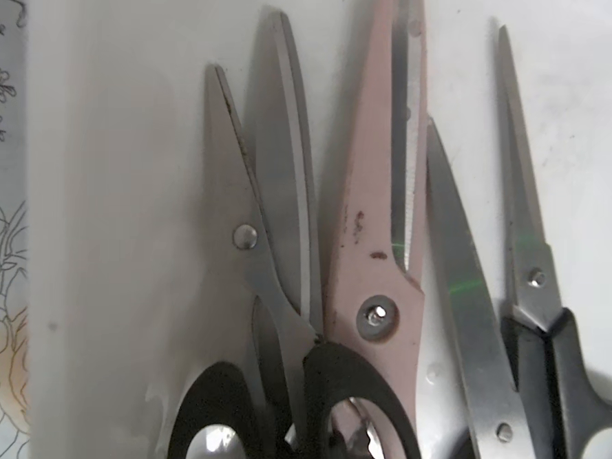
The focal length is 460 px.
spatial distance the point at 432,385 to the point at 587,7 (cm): 10
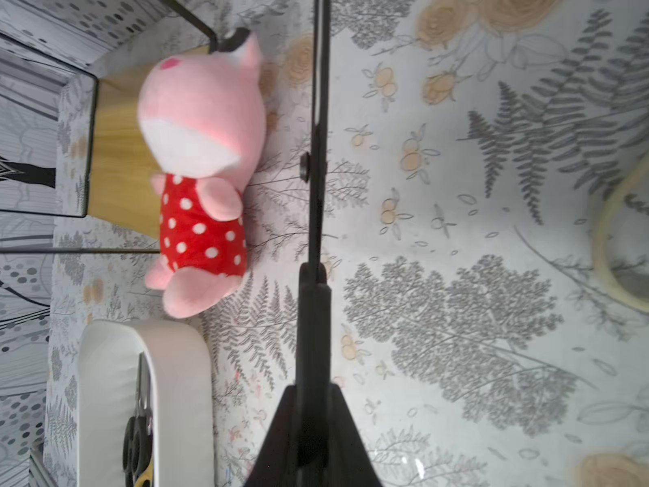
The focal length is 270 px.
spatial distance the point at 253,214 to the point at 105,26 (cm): 42
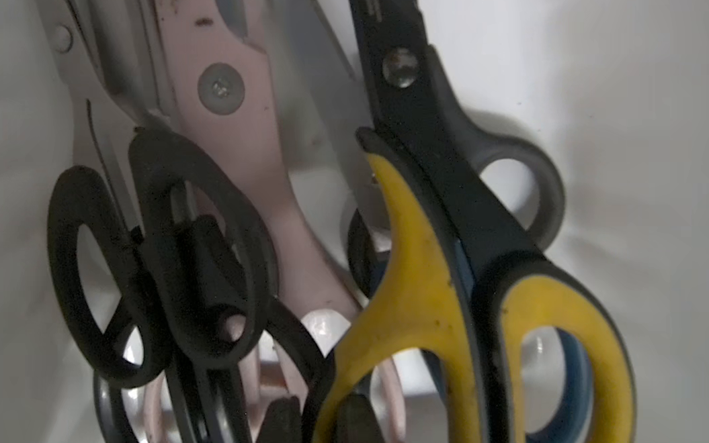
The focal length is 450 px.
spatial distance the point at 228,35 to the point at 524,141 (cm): 9
